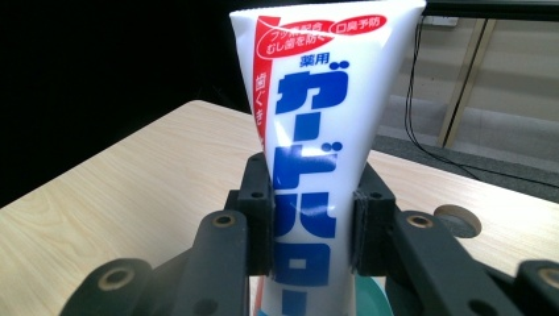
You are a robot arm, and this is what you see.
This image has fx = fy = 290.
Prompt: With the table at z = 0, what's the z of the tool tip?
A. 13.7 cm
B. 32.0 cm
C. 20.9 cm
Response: C.

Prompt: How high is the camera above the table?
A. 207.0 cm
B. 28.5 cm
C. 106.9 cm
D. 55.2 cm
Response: B.

